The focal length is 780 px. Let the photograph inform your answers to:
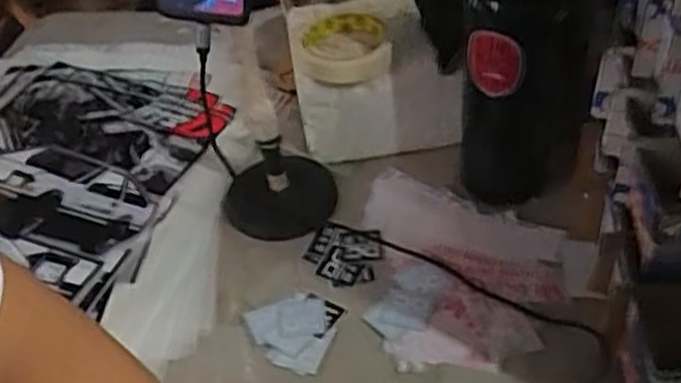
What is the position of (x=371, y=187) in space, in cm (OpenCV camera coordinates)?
(3.1, -0.4, 78.5)

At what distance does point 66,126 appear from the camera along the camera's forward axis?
89.9 centimetres

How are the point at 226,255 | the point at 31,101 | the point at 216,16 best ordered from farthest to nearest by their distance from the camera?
the point at 31,101
the point at 226,255
the point at 216,16

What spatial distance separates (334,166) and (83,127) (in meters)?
0.307

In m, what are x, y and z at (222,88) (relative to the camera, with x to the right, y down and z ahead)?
(-0.139, -0.121, 0.907)

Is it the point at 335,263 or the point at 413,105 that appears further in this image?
the point at 413,105

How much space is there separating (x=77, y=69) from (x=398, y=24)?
441 mm

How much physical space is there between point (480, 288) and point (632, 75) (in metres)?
0.214

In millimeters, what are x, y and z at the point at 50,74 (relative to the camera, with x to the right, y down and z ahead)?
(-370, -150, 976)

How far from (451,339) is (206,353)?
0.203 metres

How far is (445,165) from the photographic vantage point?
0.837 meters

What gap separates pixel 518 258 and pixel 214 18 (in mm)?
341

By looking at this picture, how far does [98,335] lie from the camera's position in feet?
1.051

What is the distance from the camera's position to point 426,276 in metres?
0.687

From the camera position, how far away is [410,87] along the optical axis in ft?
2.534

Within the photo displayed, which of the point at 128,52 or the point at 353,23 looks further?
the point at 128,52

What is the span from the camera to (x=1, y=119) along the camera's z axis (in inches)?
35.85

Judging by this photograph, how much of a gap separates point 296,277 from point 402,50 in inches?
9.39

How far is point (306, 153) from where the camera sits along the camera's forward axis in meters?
0.810

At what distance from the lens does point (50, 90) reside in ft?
3.139

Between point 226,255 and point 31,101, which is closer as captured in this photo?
point 226,255

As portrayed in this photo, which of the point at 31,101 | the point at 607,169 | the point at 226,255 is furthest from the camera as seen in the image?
the point at 31,101

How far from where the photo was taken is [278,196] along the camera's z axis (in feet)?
2.505
